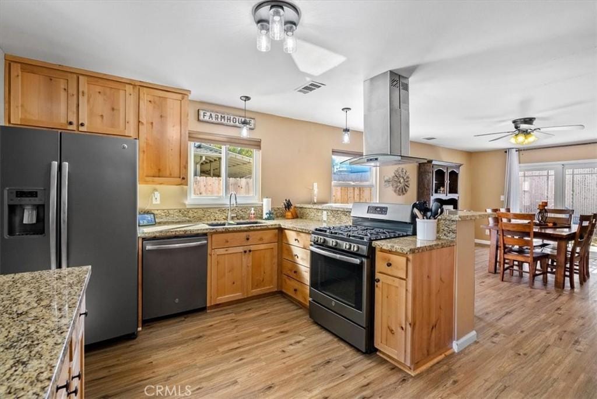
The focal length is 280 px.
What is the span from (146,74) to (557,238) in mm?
5373

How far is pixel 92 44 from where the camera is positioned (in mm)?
2203

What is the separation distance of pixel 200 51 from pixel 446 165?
5.86 m

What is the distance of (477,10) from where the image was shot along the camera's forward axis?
1.78 meters

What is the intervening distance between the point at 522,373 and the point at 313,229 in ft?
6.29

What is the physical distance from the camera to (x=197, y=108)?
3.55 m

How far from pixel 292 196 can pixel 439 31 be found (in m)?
2.82

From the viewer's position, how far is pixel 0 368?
2.03ft

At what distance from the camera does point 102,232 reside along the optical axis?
2.30 metres

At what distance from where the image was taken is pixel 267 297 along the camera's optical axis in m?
3.39

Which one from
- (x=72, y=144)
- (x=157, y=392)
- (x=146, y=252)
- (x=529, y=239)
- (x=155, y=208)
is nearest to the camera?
(x=157, y=392)

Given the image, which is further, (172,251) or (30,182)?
(172,251)

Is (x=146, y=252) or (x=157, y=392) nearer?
(x=157, y=392)

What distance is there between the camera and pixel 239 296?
3166 mm

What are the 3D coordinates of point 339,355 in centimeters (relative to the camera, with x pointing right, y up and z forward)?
(33, -124, 224)

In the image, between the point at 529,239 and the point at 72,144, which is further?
the point at 529,239

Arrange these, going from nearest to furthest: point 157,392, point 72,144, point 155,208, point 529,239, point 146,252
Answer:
point 157,392 → point 72,144 → point 146,252 → point 155,208 → point 529,239

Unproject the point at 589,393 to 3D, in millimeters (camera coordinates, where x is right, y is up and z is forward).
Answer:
(1881, -1255, 1823)

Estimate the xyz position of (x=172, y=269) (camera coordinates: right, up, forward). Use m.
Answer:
(-1.24, -0.69, 2.77)

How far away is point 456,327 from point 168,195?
10.7 feet

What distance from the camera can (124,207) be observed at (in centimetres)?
239

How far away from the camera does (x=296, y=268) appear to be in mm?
3160

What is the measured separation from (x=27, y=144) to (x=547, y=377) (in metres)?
4.06
